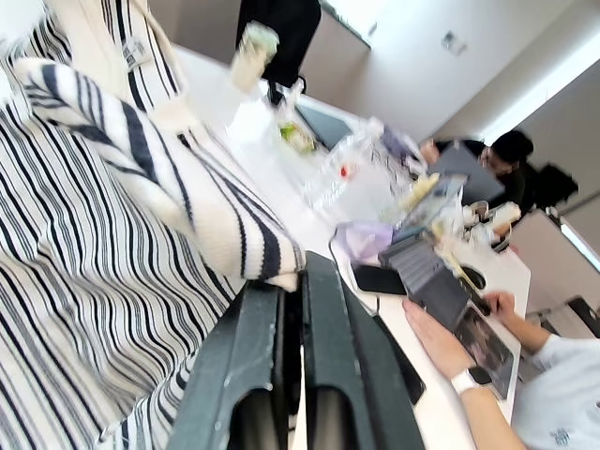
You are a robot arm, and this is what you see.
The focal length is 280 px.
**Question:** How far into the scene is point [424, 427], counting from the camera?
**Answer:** 45.4 cm.

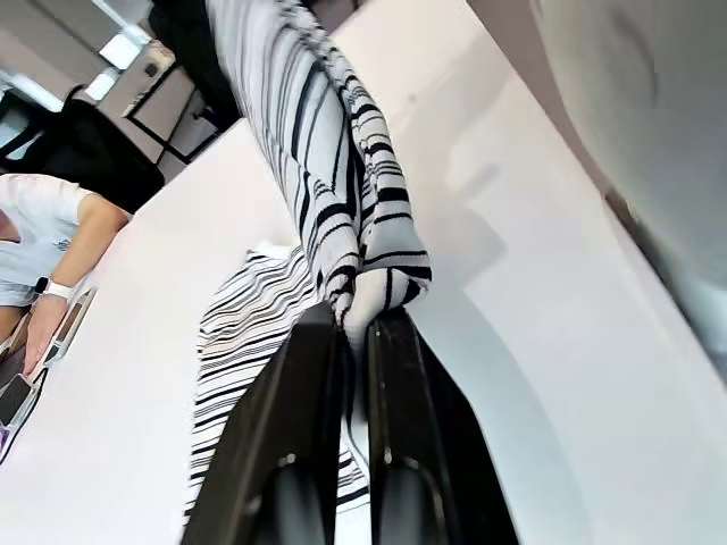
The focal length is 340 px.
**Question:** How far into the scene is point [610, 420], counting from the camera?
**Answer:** 14.2 cm.

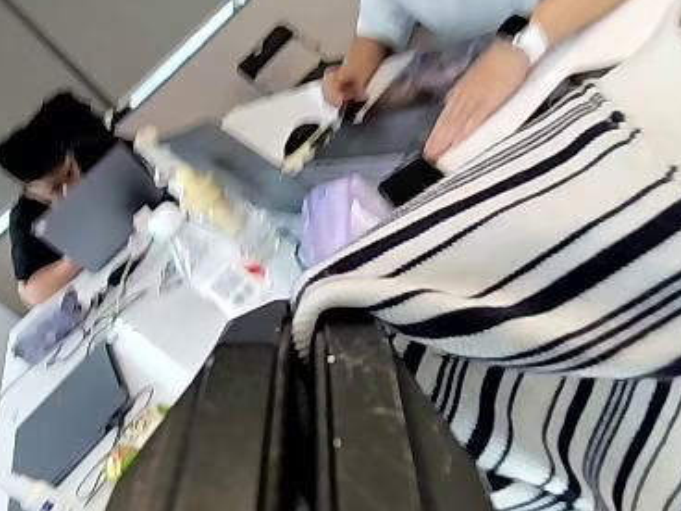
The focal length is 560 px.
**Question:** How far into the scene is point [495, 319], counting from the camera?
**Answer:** 8.6 cm.

